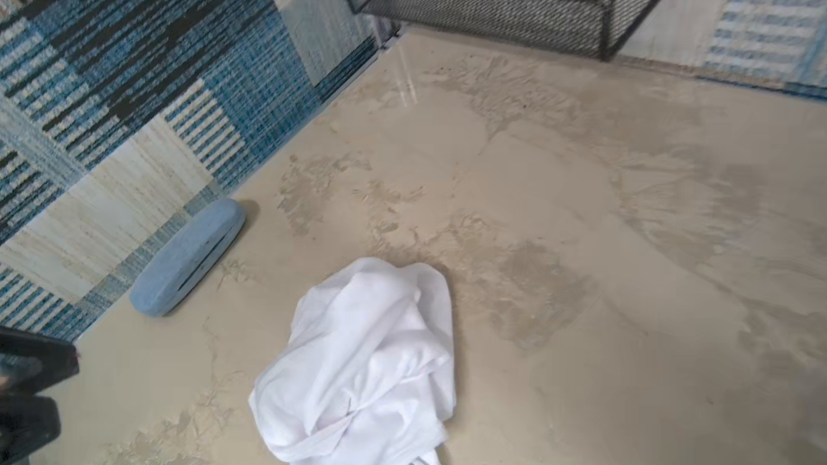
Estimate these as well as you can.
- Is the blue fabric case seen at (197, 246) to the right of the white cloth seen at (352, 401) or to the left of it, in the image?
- Left
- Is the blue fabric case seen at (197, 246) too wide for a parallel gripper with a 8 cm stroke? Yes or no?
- No
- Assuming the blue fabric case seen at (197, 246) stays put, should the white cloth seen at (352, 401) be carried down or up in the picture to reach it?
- Up
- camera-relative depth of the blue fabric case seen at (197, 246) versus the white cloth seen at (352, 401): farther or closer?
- Farther
